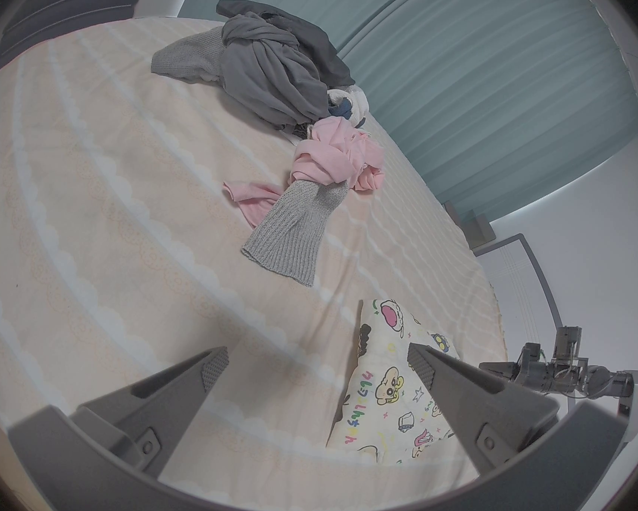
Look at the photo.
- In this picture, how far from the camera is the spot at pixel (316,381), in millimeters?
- Roughly 177 mm from the viewpoint.
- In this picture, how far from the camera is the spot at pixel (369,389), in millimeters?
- Roughly 175 mm from the viewpoint.
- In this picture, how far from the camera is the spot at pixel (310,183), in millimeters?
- Roughly 213 mm from the viewpoint.
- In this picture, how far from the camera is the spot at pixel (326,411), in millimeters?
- Roughly 169 mm from the viewpoint.
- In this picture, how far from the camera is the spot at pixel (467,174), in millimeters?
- Roughly 1170 mm from the viewpoint.
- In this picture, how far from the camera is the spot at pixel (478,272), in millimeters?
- Roughly 799 mm from the viewpoint.
